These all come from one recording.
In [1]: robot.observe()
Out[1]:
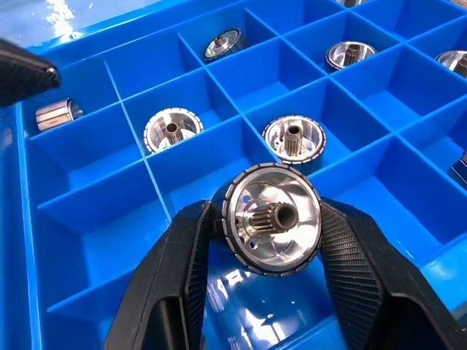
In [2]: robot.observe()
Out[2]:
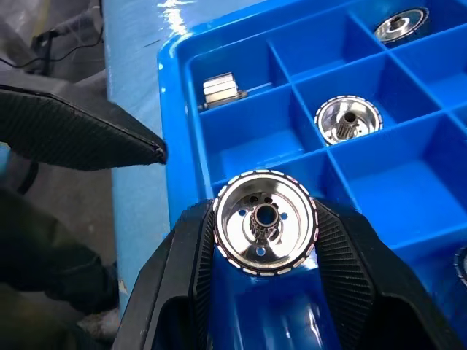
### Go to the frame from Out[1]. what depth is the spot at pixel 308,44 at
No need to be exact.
The distance between the lens and the spot at pixel 308,44 is 196 millimeters.

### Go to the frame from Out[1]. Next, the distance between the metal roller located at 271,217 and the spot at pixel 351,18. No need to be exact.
From the metal roller located at 271,217 to the spot at pixel 351,18 it is 174 millimeters.

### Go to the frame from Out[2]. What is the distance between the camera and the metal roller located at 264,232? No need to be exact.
The metal roller located at 264,232 is at a depth of 92 millimeters.

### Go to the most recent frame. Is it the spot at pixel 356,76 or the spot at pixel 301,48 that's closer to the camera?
Weighing the spot at pixel 356,76 against the spot at pixel 301,48 for camera distance, the nearer is the spot at pixel 356,76.

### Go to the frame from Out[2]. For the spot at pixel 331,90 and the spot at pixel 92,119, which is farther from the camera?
Of the spot at pixel 331,90 and the spot at pixel 92,119, the more distant from the viewpoint is the spot at pixel 331,90.

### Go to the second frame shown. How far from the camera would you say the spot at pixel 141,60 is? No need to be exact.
The camera is separated from the spot at pixel 141,60 by 271 millimeters.

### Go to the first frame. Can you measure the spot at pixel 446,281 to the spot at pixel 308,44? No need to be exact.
The straight-line distance between the spot at pixel 446,281 and the spot at pixel 308,44 is 164 millimeters.

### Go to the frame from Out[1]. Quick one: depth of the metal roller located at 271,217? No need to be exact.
From where the picture was taken, the metal roller located at 271,217 is about 87 millimeters away.

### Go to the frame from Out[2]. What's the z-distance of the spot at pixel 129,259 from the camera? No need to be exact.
The spot at pixel 129,259 sits 168 millimeters from the camera.

